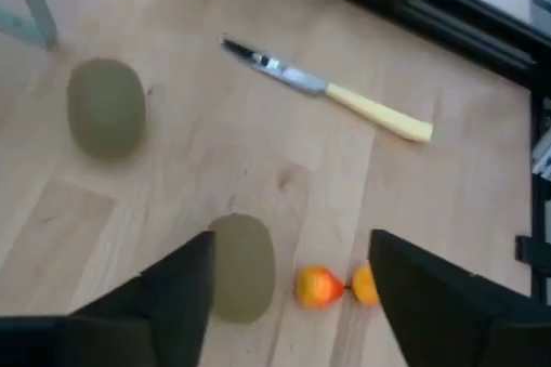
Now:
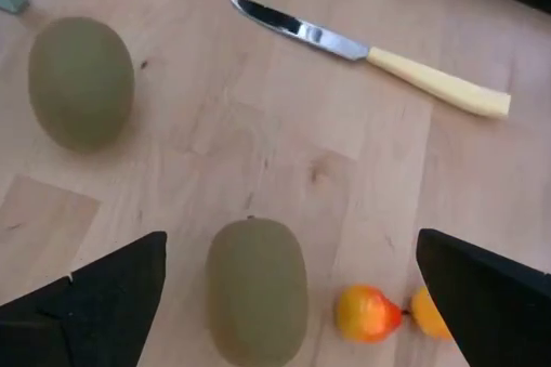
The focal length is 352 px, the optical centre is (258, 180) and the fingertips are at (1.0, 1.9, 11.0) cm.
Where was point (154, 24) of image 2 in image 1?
[157, 59]
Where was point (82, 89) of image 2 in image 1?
[111, 115]
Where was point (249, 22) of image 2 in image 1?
[232, 60]
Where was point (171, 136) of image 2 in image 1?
[172, 149]
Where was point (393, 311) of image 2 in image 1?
[338, 286]
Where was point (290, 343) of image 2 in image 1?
[261, 305]
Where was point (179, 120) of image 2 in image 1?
[177, 137]
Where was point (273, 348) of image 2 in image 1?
[248, 306]
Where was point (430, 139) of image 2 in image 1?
[372, 156]
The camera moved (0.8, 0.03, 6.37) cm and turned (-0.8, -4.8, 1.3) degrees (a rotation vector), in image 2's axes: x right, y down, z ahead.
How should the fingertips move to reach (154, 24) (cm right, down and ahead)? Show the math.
In image 1: (157, 59)
Lens distortion: small
Corrected for the turn = (157, 59) rotated by (0.8, 4.8, -1.3) degrees = (185, 58)
Disparity in y = 58 - 24 = 34 px
Pixels from centre = 58 - 180 = -122 px
Depth = (focal length * move down - pixels from centre * move ahead) / disparity = (352 * 0.03 - (-122) * 6.37) / 34 = (10.56 - (-777.14)) / 34 = 787.7 / 34 = 23.2 cm
Right of the camera = (x - centre x) * depth / focal length = (154 - 258) * 23.2 / 352 = -6.9 cm
Down from the camera = (y - centre y) * depth / focal length = (24 - 180) * 23.2 / 352 = -10.3 cm
From the fingertips = (right, down, depth) - fingertips = (-6.9, -10.3, 23.2) - (1.0, 1.9, 11.0) = (-7.9, -12.2, 12.2) cm
Would closing now pinch that exact spot? no
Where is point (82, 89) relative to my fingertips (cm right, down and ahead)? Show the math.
In image 1: (111, 115)
Lens distortion: small
Corrected for the turn = (111, 115) rotated by (0.8, 4.8, -1.3) degrees = (143, 115)
Disparity in x = 143 - 82 = 61 px
Pixels from centre = 143 - 258 = -115 px
Depth = (focal length * move right - pixels from centre * move ahead) / disparity = (352 * 0.8 - (-115) * 6.37) / 61 = (281.6 - (-732.55)) / 61 = 1014.15 / 61 = 16.6 cm
Right of the camera = (x - centre x) * depth / focal length = (82 - 258) * 16.6 / 352 = -8.3 cm
Down from the camera = (y - centre y) * depth / focal length = (89 - 180) * 16.6 / 352 = -4.3 cm
From the fingertips = (right, down, depth) - fingertips = (-8.3, -4.3, 16.6) - (1.0, 1.9, 11.0) = (-9.3, -6.2, 5.6) cm
Would closing now pinch that exact spot? no
